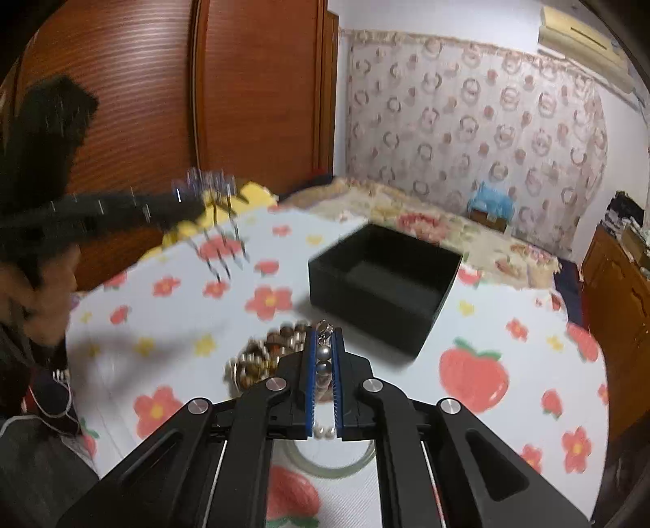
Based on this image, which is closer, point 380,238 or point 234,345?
point 234,345

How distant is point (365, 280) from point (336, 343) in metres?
0.21

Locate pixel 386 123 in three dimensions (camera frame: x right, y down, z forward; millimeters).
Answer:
(537, -1296, 1830)

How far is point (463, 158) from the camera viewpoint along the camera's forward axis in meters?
1.60

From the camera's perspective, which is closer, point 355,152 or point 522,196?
point 522,196

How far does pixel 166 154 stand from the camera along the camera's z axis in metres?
0.70

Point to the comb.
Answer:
[215,219]

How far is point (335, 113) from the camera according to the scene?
6.507 feet

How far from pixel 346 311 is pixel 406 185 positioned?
207.8 centimetres

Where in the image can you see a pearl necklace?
(323,358)

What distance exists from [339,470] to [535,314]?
1.025 ft

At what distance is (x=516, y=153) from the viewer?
51.20 inches

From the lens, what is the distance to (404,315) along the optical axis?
197 mm

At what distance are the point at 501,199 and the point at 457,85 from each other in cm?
96.4

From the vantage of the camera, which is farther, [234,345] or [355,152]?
[355,152]

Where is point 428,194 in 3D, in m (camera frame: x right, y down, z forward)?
(0.894, -0.679, 1.936)

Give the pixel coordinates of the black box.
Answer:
(382, 284)

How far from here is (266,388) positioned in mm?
77

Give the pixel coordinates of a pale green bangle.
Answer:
(329, 459)

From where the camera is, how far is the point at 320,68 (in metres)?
1.01

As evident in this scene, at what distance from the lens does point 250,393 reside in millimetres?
74
